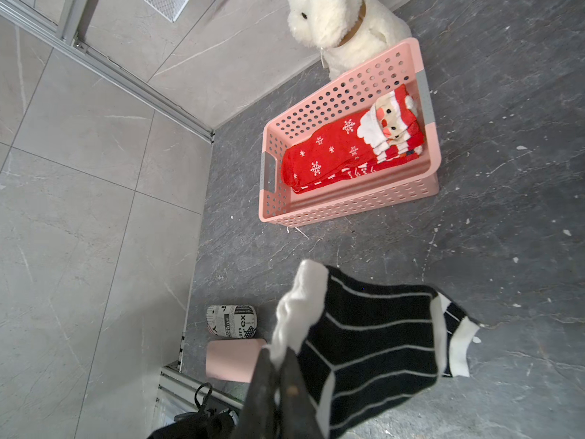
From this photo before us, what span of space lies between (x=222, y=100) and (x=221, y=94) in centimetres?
2.1

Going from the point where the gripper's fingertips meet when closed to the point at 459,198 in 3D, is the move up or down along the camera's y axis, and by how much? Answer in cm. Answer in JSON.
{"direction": "up", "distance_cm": 7.7}

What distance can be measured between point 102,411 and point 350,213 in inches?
28.17

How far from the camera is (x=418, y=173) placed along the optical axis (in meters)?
0.383

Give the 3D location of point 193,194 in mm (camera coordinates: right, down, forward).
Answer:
(-342, -79, 833)

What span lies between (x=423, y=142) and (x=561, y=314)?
9.65 inches

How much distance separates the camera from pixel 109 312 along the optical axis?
0.601m

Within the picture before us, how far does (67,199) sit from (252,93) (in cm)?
54.5

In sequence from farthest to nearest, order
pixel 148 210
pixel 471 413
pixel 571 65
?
pixel 148 210, pixel 571 65, pixel 471 413

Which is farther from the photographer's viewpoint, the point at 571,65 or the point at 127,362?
the point at 127,362

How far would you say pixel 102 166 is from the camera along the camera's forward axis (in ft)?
2.083

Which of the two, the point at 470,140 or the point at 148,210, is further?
the point at 148,210

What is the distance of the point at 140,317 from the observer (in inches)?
25.69

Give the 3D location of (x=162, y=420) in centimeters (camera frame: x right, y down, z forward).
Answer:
(-33.4, 47.9, 61.1)

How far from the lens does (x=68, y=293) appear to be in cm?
54.5

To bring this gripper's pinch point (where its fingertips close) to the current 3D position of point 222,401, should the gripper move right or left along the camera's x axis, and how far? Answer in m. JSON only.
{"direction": "left", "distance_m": 0.143}

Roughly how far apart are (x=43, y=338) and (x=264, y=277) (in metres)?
0.493

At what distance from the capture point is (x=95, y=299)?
0.582 m

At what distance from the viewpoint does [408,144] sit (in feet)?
1.194

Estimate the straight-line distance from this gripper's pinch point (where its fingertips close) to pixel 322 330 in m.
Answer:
0.021

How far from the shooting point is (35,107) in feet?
1.786

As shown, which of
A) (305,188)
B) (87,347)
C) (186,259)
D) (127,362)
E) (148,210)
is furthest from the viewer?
(186,259)

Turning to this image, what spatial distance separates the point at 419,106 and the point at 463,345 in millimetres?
302

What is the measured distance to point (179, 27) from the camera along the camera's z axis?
572 millimetres

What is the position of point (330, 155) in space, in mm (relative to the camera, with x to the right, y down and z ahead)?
(66, -105, 436)

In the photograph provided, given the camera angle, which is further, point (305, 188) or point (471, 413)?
point (305, 188)

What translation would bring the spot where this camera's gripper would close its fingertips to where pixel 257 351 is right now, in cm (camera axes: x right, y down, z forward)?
(-6.2, 17.5, 35.4)
